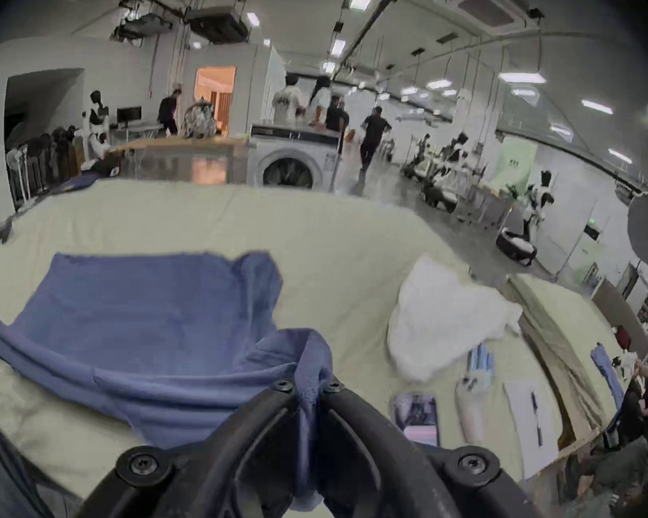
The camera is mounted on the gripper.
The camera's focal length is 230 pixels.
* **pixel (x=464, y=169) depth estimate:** 3.569 meters.
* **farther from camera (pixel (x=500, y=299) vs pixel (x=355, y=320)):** Pixel (x=500, y=299).
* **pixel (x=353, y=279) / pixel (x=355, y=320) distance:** 0.125 meters.
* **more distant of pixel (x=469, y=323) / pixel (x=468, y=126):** Pixel (x=468, y=126).
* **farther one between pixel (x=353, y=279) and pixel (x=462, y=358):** Pixel (x=353, y=279).
